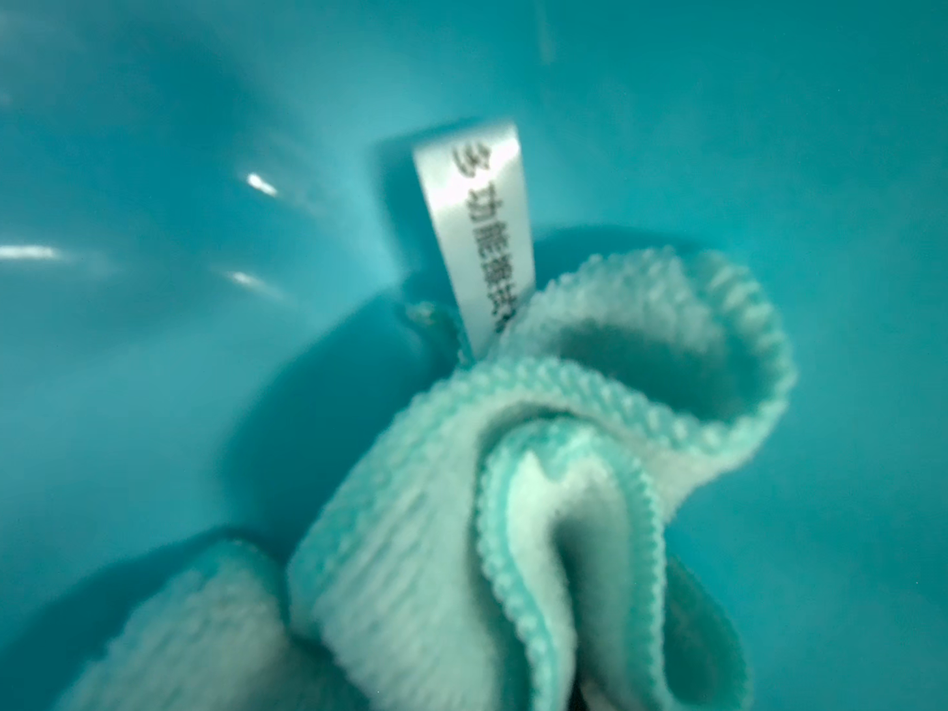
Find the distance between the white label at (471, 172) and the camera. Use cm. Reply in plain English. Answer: In this image, the depth of the white label at (471, 172) is roughly 6.0 centimetres.
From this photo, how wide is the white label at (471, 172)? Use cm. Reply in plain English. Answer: For the white label at (471, 172), the width is 1.3 centimetres.
